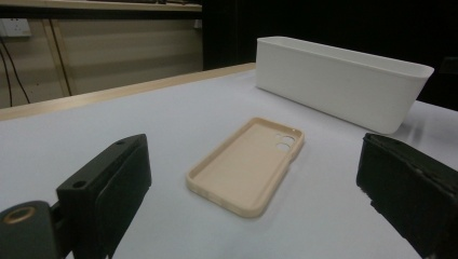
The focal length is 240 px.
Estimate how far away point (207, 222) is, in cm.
19.6
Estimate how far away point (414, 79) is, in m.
0.298
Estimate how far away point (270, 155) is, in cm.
28.6
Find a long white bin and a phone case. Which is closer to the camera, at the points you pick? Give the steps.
Long white bin: at (361, 86), depth ≈ 34.3 cm
Phone case: at (236, 177), depth ≈ 24.7 cm
Compare the depths: 24.7 < 34.3
Closer to the camera: phone case
